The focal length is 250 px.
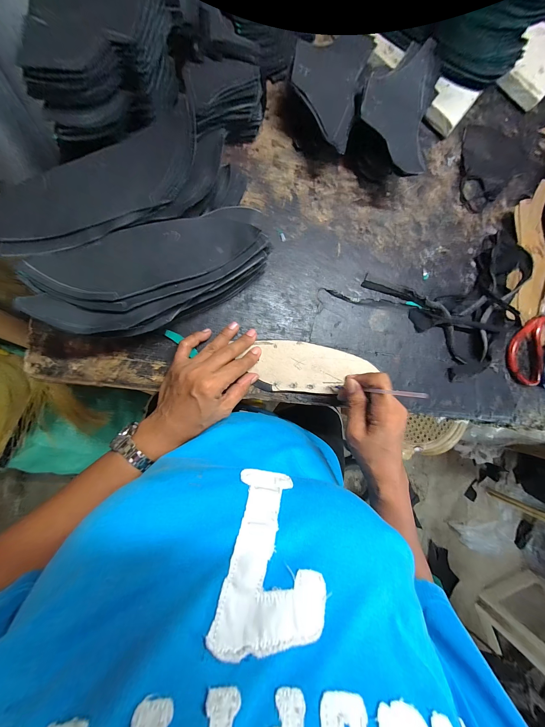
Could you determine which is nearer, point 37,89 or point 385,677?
point 385,677

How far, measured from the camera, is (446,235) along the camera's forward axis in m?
0.376

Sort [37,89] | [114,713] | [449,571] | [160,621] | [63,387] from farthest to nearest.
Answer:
[449,571], [63,387], [37,89], [160,621], [114,713]

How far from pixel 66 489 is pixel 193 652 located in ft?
0.681

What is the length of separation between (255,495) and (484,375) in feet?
1.229

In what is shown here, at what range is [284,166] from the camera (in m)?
0.349

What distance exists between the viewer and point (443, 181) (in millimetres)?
380

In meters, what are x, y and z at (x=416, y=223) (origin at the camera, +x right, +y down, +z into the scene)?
(0.213, -0.206, 0.371)

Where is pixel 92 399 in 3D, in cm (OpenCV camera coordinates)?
(-49.4, 10.0, 69.1)

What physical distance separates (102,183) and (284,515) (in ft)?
1.125

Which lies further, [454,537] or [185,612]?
[454,537]

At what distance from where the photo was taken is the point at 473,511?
117.7 centimetres

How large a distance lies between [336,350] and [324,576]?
0.239 metres

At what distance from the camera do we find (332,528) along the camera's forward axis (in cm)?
18.1

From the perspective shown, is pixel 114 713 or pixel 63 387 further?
pixel 63 387

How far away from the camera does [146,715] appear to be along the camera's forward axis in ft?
0.345

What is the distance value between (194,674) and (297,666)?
0.172 feet

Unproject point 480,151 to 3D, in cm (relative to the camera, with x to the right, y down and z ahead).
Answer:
(32.1, -32.6, 38.7)

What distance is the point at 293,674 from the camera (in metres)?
0.128

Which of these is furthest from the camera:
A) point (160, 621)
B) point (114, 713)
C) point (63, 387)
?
point (63, 387)

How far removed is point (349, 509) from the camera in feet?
0.674

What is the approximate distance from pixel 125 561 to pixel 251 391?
203 millimetres

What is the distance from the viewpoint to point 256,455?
270mm
